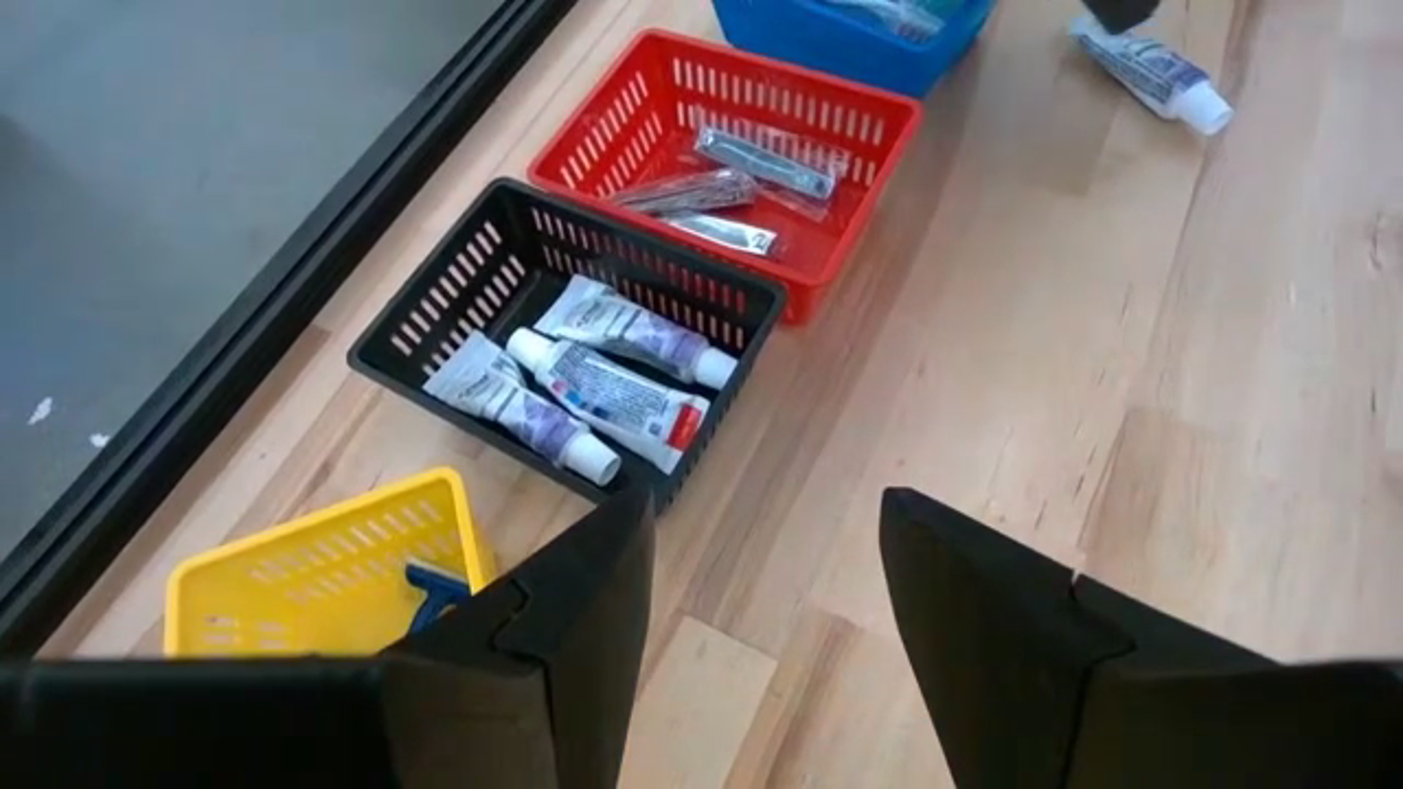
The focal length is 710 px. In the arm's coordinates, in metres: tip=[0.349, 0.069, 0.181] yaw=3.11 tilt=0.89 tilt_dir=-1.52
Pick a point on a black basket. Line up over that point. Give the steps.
Black basket: pixel (560, 329)
Going straight down, the gripper lands at: (783, 702)
Offset right in the image ≈ -0.096 m
Offset up in the image ≈ 0.158 m
Image right, in the arm's axes = (cos(yaw), sin(yaw)) = (cos(3.11), sin(3.11)) = (-1.000, 0.032)
Image up, in the arm's axes = (-sin(yaw), cos(yaw)) = (-0.032, -1.000)
Move = offset right × image right + offset up × image up = -0.096 × (-1.000, 0.032) + 0.158 × (-0.032, -1.000) = (0.091, -0.161) m
New position = tip + move = (0.349, 0.069) + (0.091, -0.161) = (0.440, -0.092) m
Distance to move = √(0.091² + (-0.161)²) = 0.185 m
Already lined up (within 0.02 m)? 0.185 ≥ 0.02, so no
